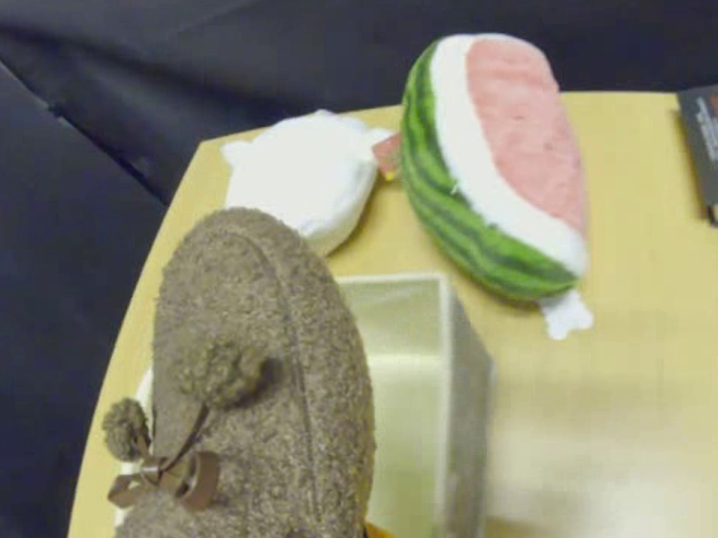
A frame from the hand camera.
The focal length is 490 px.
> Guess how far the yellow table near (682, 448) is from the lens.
0.279 m
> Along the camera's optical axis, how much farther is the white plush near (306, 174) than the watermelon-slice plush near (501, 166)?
0.116 m
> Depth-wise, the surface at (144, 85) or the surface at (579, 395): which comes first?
the surface at (579, 395)
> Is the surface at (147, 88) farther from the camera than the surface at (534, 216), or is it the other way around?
the surface at (147, 88)
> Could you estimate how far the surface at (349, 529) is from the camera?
0.108 m
